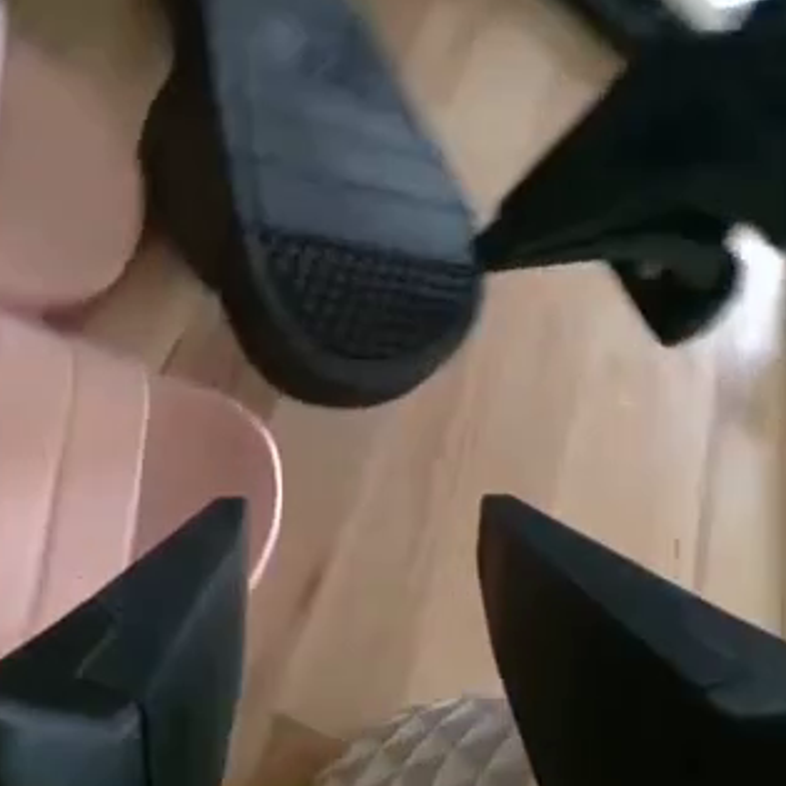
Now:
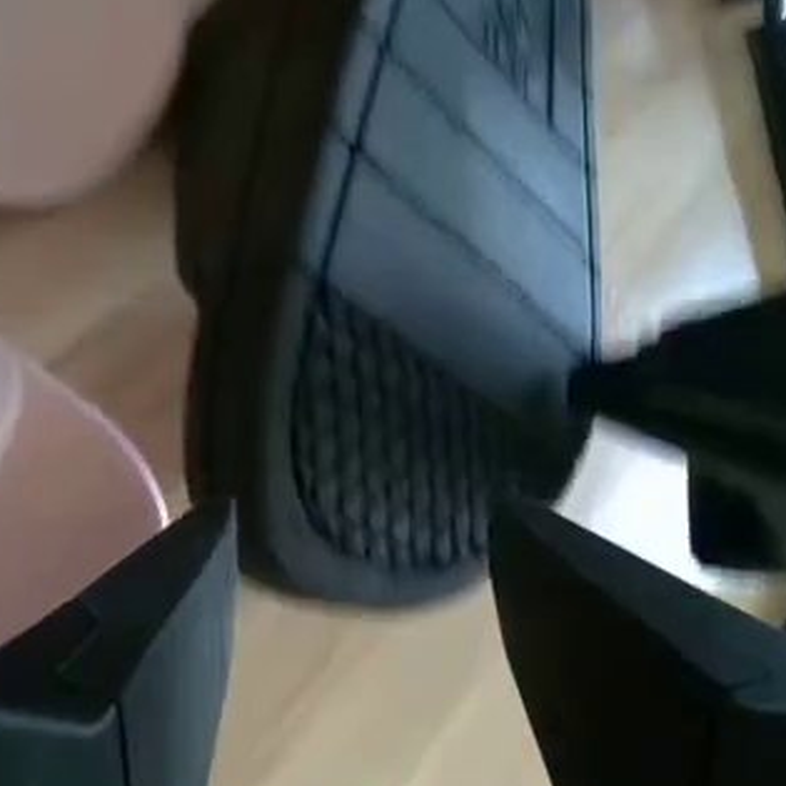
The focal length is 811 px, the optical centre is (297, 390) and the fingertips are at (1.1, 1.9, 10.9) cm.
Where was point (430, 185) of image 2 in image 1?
[307, 159]
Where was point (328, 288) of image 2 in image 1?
[267, 231]
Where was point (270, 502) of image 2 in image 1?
[303, 353]
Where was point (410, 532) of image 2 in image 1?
[404, 332]
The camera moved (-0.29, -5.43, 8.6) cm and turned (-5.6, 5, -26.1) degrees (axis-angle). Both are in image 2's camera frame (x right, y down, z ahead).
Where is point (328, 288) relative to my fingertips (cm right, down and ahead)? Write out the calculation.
Same point in image 1: (267, 231)
Lens distortion: small
With the camera's turn undone = (267, 231) rotated by (5.6, -5, 26.1) degrees = (290, 136)
Disparity in y = 136 - 288 = -152 px
Pixels from centre = 136 - 390 = -254 px
Depth = (focal length · move down - pixels from centre · move ahead) / disparity = (811 · (-5.43) - (-254) · 8.6) / (-152) = (-4403.73 - (-2184.4)) / (-152) = -2219.33 / (-152) = 14.6 cm
Right of the camera = (x - centre x) · depth / focal length = (328 - 297) · 14.6 / 811 = 0.6 cm
Down from the camera = (y - centre y) · depth / focal length = (288 - 390) · 14.6 / 811 = -1.8 cm
From the fingertips = (right, down, depth) - fingertips = (0.6, -1.8, 14.6) - (1.1, 1.9, 10.9) = (-0.5, -3.7, 3.7) cm
Would closing now pinch that exact spot? no
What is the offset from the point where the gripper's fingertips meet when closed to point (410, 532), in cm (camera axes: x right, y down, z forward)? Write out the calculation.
Same point in image 1: (404, 332)
Lens distortion: small
With the camera's turn undone = (404, 332) rotated by (5.6, -5, 26.1) degrees = (368, 293)
Disparity in y = 293 - 532 = -239 px
Pixels from centre = 293 - 390 = -97 px
Depth = (focal length · move down - pixels from centre · move ahead) / disparity = (811 · (-5.43) - (-97) · 8.6) / (-239) = (-4403.73 - (-834.2)) / (-239) = -3569.53 / (-239) = 14.9 cm
Right of the camera = (x - centre x) · depth / focal length = (410 - 297) · 14.9 / 811 = 2.1 cm
Down from the camera = (y - centre y) · depth / focal length = (532 - 390) · 14.9 / 811 = 2.6 cm
From the fingertips = (right, down, depth) - fingertips = (2.1, 2.6, 14.9) - (1.1, 1.9, 10.9) = (1.0, 0.7, 4.0) cm
Would closing now pinch that exact spot? no
